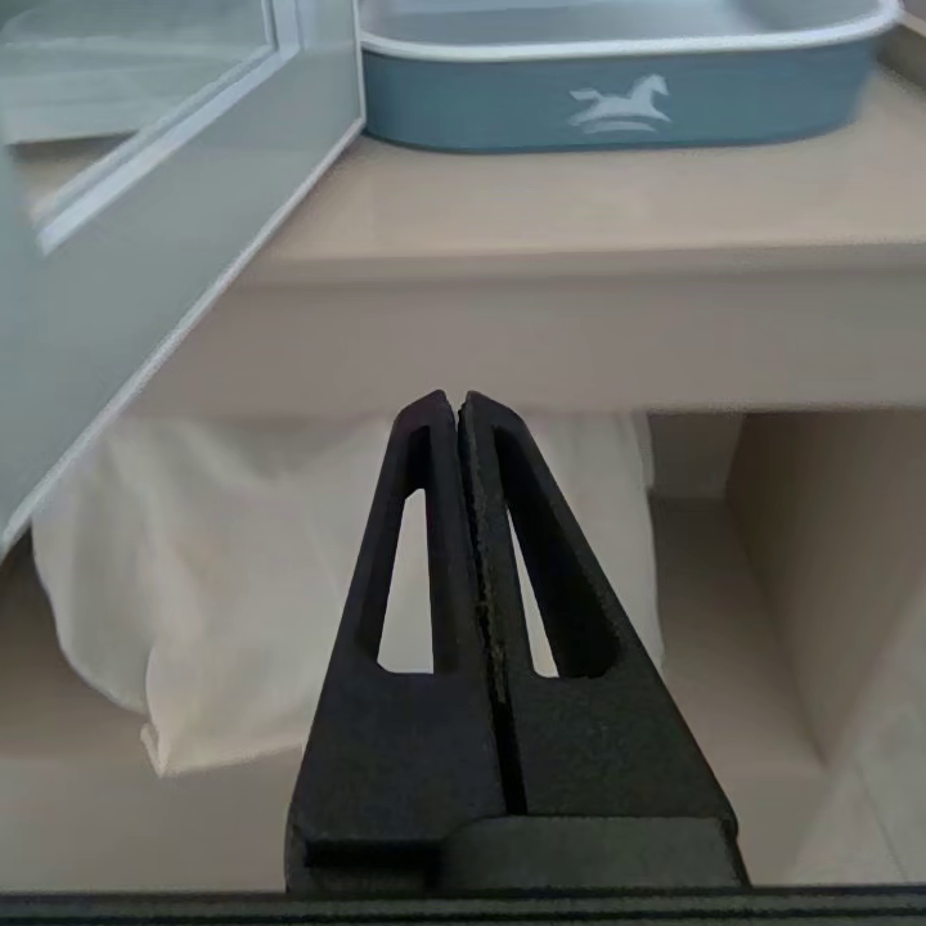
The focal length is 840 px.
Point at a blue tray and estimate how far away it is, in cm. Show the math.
Pixel: (629, 79)
Opposite edges: (364, 76), (868, 76)
Size in pixels = 868 − 364 = 504 px
Real size ≈ 29.8 cm
Distance = focal length × real size / size in pixels = 840 × 29.8 / 504 = 49.7 cm
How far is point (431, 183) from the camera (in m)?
0.47
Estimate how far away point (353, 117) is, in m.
0.50
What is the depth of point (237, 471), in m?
0.65
